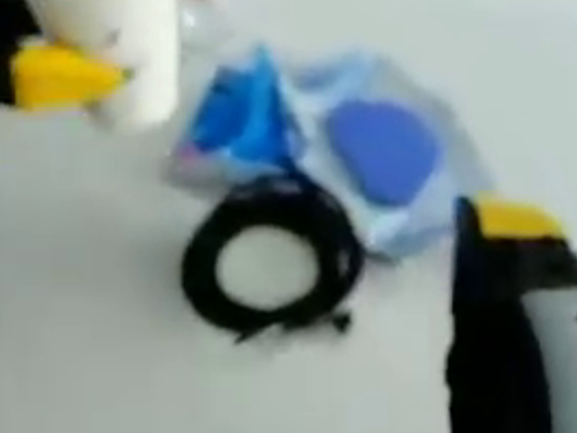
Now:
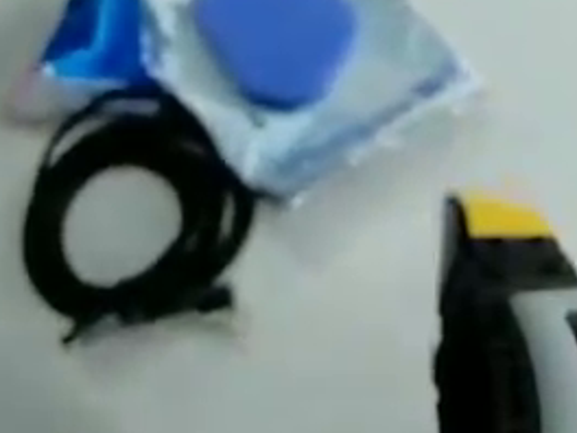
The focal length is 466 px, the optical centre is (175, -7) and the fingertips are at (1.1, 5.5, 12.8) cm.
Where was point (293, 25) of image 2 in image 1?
[397, 149]
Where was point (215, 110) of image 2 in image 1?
[345, 198]
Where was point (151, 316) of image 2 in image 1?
[287, 331]
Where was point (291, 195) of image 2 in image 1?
[396, 262]
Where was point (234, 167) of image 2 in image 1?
[360, 238]
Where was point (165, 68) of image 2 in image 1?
[306, 161]
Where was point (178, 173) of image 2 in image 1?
[315, 236]
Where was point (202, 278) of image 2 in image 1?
[326, 305]
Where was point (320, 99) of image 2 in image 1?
[412, 203]
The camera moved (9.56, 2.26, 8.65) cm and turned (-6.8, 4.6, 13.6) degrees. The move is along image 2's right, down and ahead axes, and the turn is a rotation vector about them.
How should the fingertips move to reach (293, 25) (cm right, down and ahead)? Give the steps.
In image 1: (397, 149)
Lens distortion: too large to triangulate
Depth ≈ 22.6 cm
Right of the camera ≈ 5.9 cm
Down from the camera ≈ 1.6 cm
From the fingertips = (right, down, depth) - fingertips = (5.9, 1.6, 22.6) - (1.1, 5.5, 12.8) = (4.8, -3.9, 9.8) cm
Between the fingers? no
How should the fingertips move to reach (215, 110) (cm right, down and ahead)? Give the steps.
In image 1: (345, 198)
Lens distortion: too large to triangulate
Depth ≈ 19.5 cm
Right of the camera = (x - centre x) · depth / focal length = (215 - 175) · 19.5 / 466 = 1.7 cm
Down from the camera = (y - centre y) · depth / focal length = (110 - (-7)) · 19.5 / 466 = 4.9 cm
From the fingertips = (right, down, depth) - fingertips = (1.7, 4.9, 19.5) - (1.1, 5.5, 12.8) = (0.6, -0.6, 6.7) cm
Between the fingers? no
